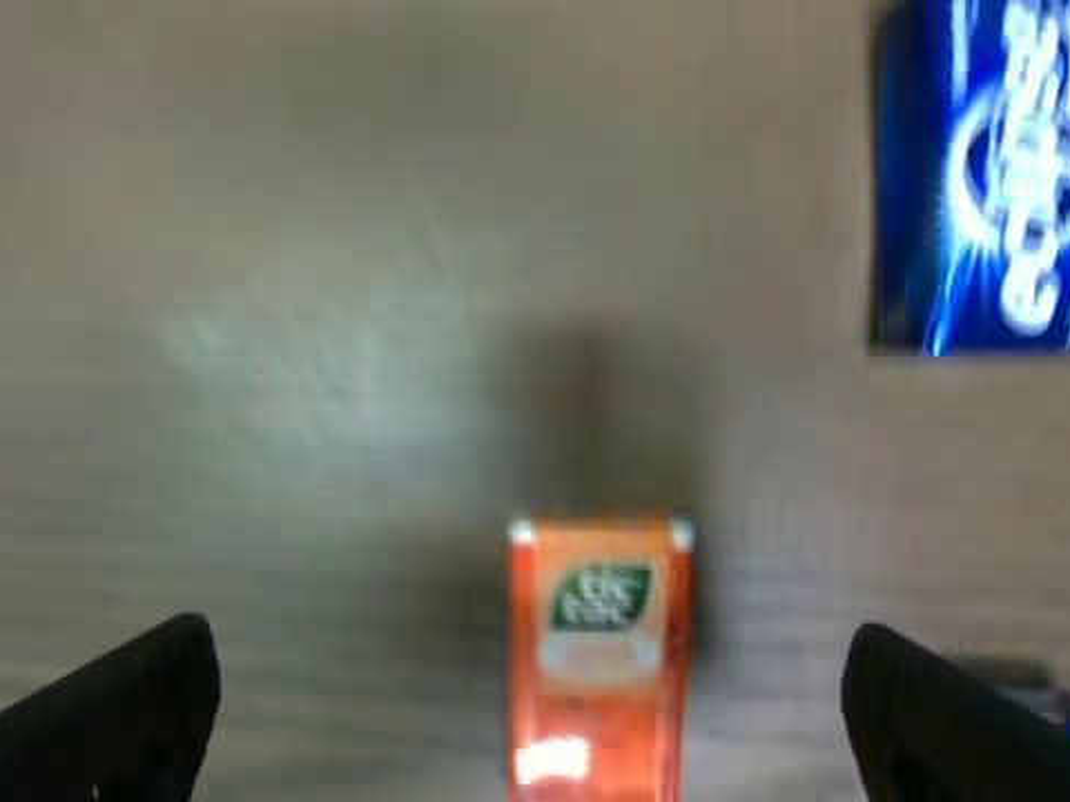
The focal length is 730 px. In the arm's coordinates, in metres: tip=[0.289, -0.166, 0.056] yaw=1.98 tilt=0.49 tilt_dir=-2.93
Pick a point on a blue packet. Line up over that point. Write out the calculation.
Blue packet: pixel (993, 65)
Spot straight below the gripper: (504, 567)
Gap right in the image: about 0.092 m
Gap up in the image: about 0.103 m
Image right, in the arm's axes = (cos(yaw), sin(yaw)) = (cos(1.98), sin(1.98)) = (-0.398, 0.917)
Image up, in the arm's axes = (-sin(yaw), cos(yaw)) = (-0.917, -0.398)
Move = gap right * image right + gap up * image up = 0.092 * (-0.398, 0.917) + 0.103 * (-0.917, -0.398) = (-0.131, 0.043) m
New position = tip + move = (0.289, -0.166) + (-0.131, 0.043) = (0.158, -0.123) m
Distance to move = sqrt((-0.131)^2 + 0.043^2) = 0.138 m
Lined up before moving (within 0.02 m)? 0.138 >= 0.02, so no
